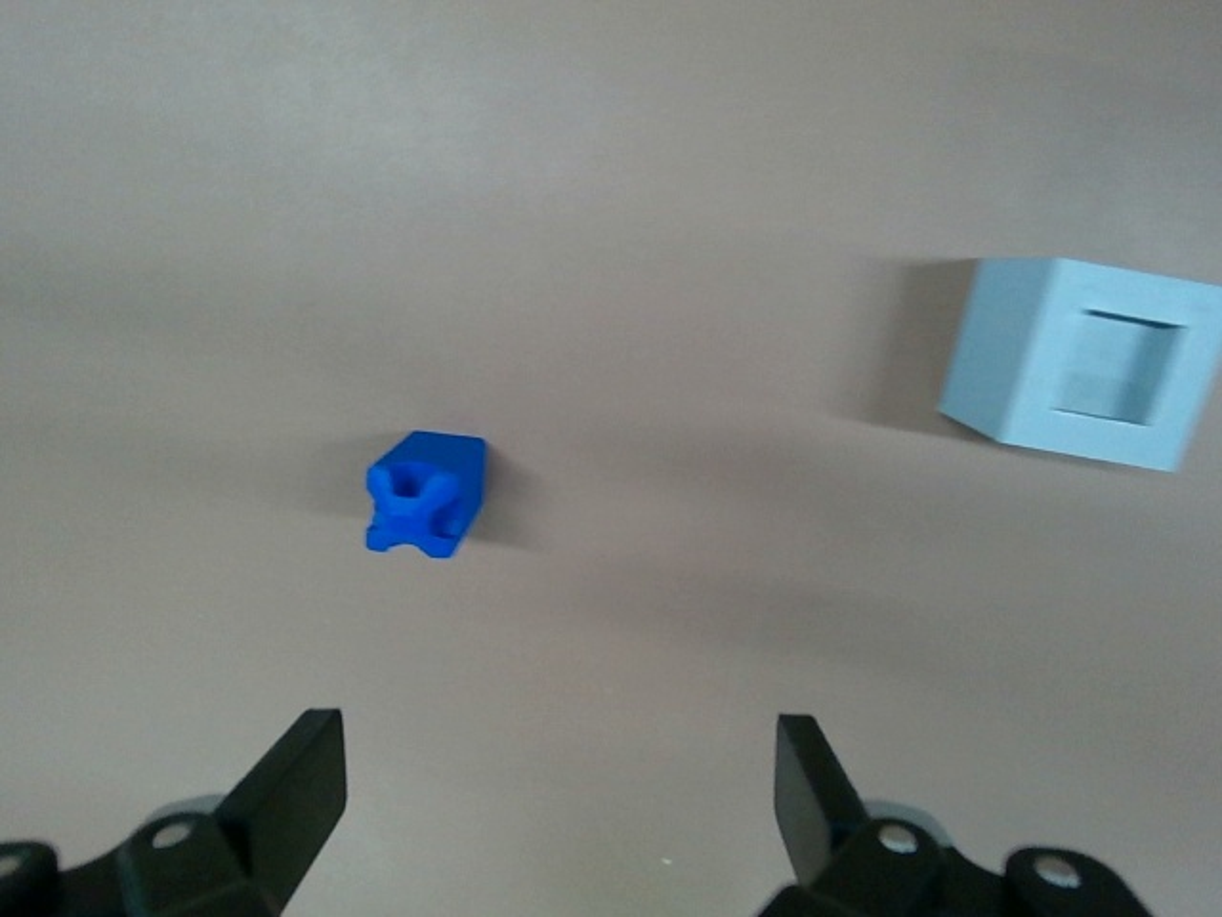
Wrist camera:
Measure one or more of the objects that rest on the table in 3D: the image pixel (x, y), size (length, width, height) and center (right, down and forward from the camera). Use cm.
- blue plastic block: [426, 491]; [4.9, 4.8, 8.8]; [-9.7, 1.4, 40.7] cm

